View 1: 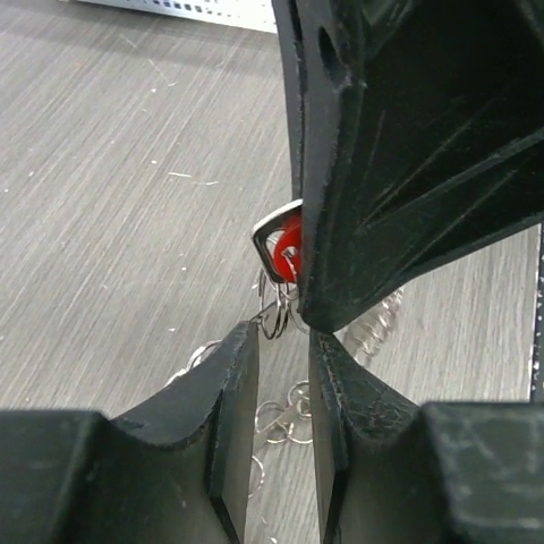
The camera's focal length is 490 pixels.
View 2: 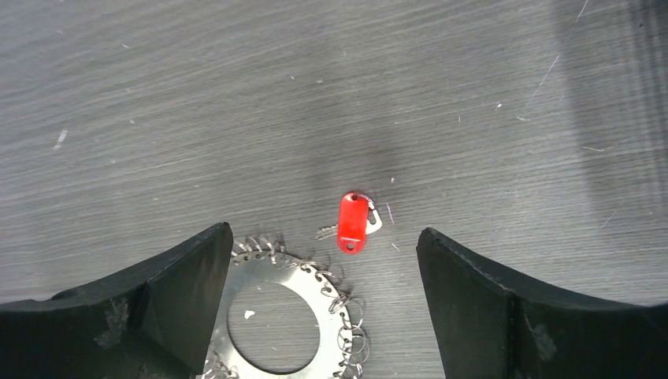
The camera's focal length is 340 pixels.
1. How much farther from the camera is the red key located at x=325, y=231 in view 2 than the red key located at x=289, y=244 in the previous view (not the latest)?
15.1 centimeters
